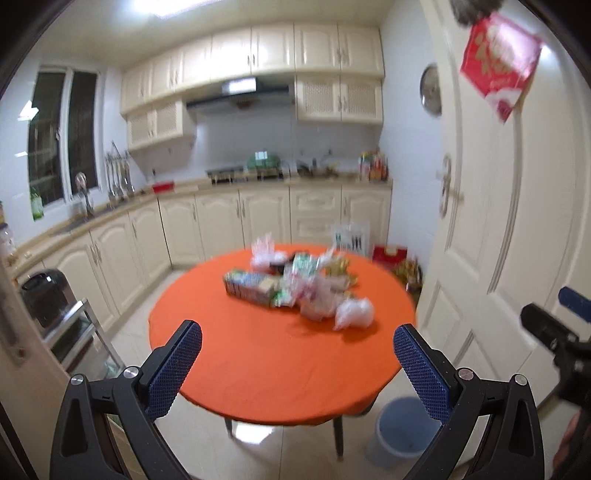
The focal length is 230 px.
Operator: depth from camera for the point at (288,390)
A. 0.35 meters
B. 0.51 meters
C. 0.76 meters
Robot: A. 0.35 meters
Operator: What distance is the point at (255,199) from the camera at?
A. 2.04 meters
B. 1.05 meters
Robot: A. 2.04 meters
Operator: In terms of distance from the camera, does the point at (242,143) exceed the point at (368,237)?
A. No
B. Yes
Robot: B. Yes
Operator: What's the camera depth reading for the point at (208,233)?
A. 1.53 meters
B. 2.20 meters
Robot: B. 2.20 meters
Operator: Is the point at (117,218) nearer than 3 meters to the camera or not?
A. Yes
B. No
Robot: A. Yes
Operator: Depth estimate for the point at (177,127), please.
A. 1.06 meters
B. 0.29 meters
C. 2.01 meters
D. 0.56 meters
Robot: C. 2.01 meters
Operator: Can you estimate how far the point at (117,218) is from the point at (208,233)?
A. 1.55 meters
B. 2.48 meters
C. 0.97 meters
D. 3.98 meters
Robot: C. 0.97 meters
